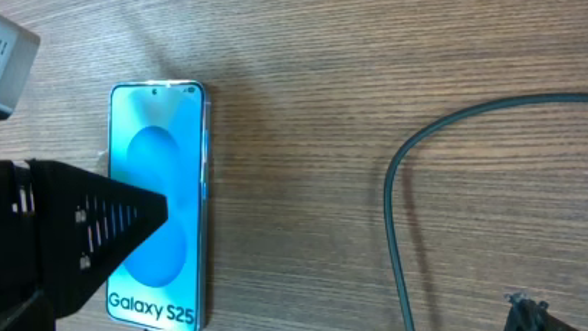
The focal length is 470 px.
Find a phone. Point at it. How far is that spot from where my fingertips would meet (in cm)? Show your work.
Where the fingertips would meet: at (277, 324), depth ≈ 9.5 cm
Phone: at (160, 110), depth ≈ 26.9 cm
Ahead = object depth − fingertip depth = 26.9 − 9.5 = 17.4 cm
Right of the fingertips ≈ -6.8 cm
Down from the fingertips ≈ -5.9 cm
Straight-line distance = √(ahead² + right² + down²) = √(17.4² + (-6.8)² + (-5.9)²) = 19.6 cm
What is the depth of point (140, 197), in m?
0.235
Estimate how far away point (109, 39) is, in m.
0.296
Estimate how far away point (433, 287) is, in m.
0.220
